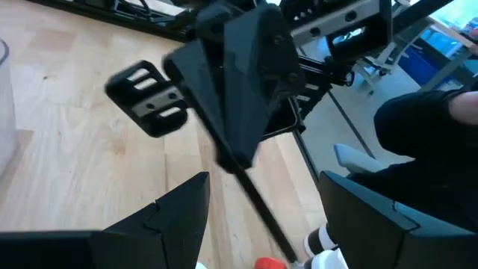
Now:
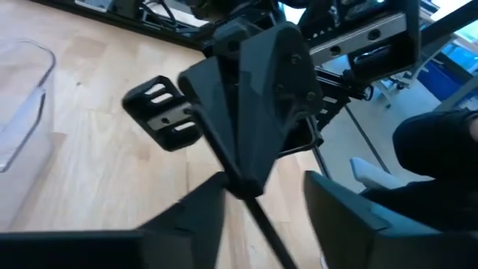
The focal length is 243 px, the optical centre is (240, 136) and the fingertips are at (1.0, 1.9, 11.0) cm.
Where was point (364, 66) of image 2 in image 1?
[342, 48]
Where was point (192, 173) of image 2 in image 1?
[171, 166]
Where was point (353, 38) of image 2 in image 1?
[331, 20]
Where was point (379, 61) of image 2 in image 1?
[356, 42]
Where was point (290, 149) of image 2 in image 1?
[273, 131]
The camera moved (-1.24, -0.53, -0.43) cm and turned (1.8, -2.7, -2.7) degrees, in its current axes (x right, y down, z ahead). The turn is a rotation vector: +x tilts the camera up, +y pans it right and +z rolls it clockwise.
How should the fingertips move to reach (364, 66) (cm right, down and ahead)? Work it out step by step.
In image 1: (342, 48)
Lens distortion: small
With the camera's turn undone = (342, 48) rotated by (-1.8, 2.7, 2.7) degrees = (359, 60)
Disparity in y = 60 − 66 = -6 px, too small to triangulate
Depth by eye ≈ 15.0 cm
Right of the camera = (x − centre x) × depth / focal length = (364 − 240) × 15.0 / 243 = 7.7 cm
Down from the camera = (y − centre y) × depth / focal length = (66 − 136) × 15.0 / 243 = -4.3 cm
From the fingertips = (right, down, depth) − fingertips = (7.7, -4.3, 15.0) − (1.0, 1.9, 11.0) = (6.7, -6.2, 4.0) cm
Between the fingers? no
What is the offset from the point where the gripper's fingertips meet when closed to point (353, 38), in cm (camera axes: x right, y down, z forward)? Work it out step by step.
In image 1: (331, 20)
Lens distortion: small
With the camera's turn undone = (331, 20) rotated by (-1.8, 2.7, 2.7) degrees = (348, 32)
Disparity in y = 32 − 38 = -6 px, too small to triangulate
Depth by eye ≈ 12.9 cm
Right of the camera = (x − centre x) × depth / focal length = (353 − 240) × 12.9 / 243 = 6.0 cm
Down from the camera = (y − centre y) × depth / focal length = (38 − 136) × 12.9 / 243 = -5.2 cm
From the fingertips = (right, down, depth) − fingertips = (6.0, -5.2, 12.9) − (1.0, 1.9, 11.0) = (5.0, -7.1, 1.9) cm
Between the fingers? no
